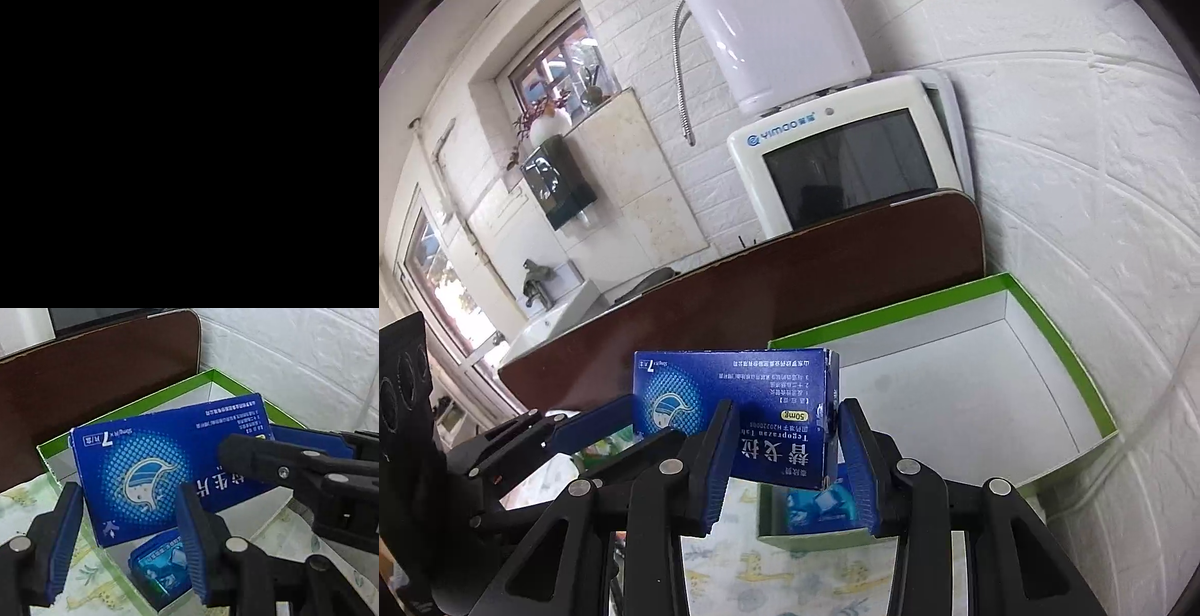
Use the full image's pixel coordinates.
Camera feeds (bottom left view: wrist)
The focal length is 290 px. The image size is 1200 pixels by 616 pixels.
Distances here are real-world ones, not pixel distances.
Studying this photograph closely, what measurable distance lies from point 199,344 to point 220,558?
1.099 ft

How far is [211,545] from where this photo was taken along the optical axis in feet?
0.28

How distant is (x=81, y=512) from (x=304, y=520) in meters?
0.29

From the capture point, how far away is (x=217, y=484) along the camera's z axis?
133 mm

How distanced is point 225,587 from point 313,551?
0.27m

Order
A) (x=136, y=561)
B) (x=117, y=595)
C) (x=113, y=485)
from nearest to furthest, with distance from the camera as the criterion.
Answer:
1. (x=113, y=485)
2. (x=136, y=561)
3. (x=117, y=595)

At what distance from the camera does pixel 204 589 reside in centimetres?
7.4

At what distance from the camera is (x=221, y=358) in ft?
1.25

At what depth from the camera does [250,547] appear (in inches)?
3.29

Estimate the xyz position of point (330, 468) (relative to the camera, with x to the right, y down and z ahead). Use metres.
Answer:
(0.050, 0.004, 0.091)

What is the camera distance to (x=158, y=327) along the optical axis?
295 mm

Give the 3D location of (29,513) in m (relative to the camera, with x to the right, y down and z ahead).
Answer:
(-0.176, 0.064, 0.280)

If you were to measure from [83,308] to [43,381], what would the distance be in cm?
9.7

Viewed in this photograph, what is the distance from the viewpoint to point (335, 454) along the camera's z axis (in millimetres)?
136

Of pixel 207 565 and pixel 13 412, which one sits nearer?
pixel 207 565

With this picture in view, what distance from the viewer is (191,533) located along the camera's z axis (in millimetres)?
96

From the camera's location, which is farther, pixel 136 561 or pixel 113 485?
pixel 136 561
